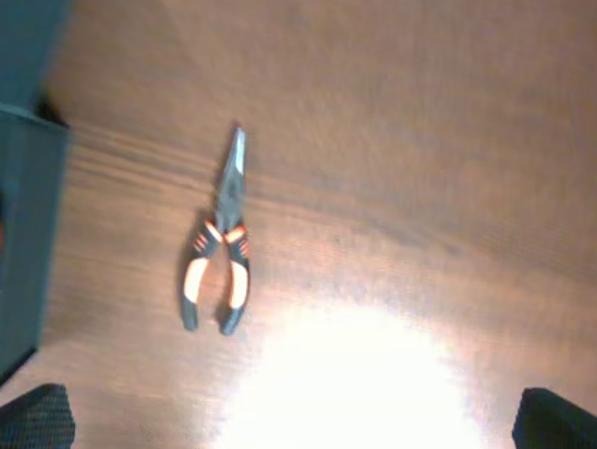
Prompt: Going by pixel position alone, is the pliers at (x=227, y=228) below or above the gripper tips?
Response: Above.

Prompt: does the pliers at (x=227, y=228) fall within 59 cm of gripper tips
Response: Yes.

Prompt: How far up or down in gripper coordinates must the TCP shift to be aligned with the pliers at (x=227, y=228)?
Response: Down by 7.3 cm.

